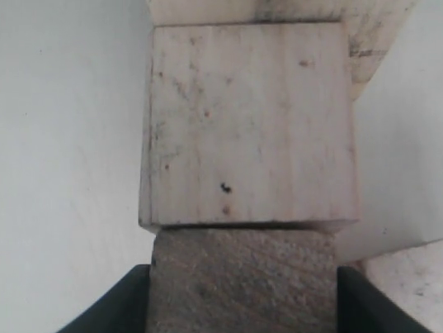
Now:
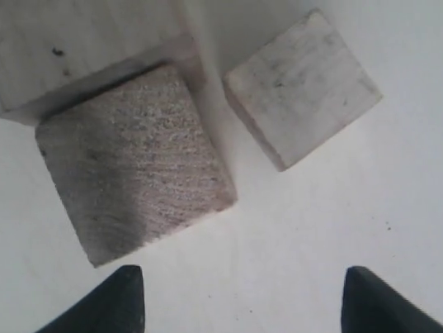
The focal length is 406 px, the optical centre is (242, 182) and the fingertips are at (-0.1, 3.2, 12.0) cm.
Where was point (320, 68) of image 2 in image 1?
out of view
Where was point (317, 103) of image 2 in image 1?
out of view
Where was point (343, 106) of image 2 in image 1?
out of view
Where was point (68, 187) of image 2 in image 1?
[159, 314]
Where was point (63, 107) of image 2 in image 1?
[197, 226]
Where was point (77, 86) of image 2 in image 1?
[228, 223]
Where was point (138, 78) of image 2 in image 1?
[288, 231]
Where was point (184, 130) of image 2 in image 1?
[315, 316]
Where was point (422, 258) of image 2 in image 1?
out of view
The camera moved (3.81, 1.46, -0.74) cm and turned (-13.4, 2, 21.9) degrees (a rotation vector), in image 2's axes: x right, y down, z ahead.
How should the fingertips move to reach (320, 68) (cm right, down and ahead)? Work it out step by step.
In image 1: out of view, so can't triangulate
Depth by eye ≈ 12.9 cm
Right of the camera = (x − centre x) × depth / focal length = (320 − 242) × 12.9 / 406 = 2.5 cm
Down from the camera = (y − centre y) × depth / focal length = (68 − 182) × 12.9 / 406 = -3.6 cm
Offset = (right, down, depth) − fingertips = (2.5, -3.6, 12.9) − (-0.1, 3.2, 12.0) = (2.6, -6.8, 0.9) cm
Between the fingers? no
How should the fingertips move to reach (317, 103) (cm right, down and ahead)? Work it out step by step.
In image 1: out of view, so can't triangulate
Depth by eye ≈ 12.9 cm
Right of the camera = (x − centre x) × depth / focal length = (317 − 242) × 12.9 / 406 = 2.4 cm
Down from the camera = (y − centre y) × depth / focal length = (103 − 182) × 12.9 / 406 = -2.5 cm
Offset = (right, down, depth) − fingertips = (2.4, -2.5, 12.9) − (-0.1, 3.2, 12.0) = (2.5, -5.7, 0.9) cm
Between the fingers? no
